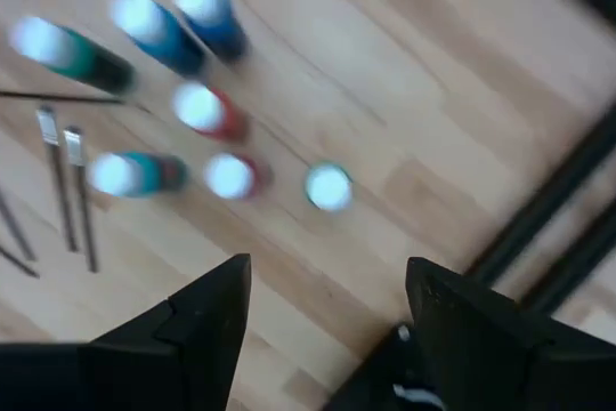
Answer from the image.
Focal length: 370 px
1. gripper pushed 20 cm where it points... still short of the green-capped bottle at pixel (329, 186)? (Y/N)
N
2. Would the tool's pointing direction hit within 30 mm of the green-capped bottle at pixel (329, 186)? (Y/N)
Y
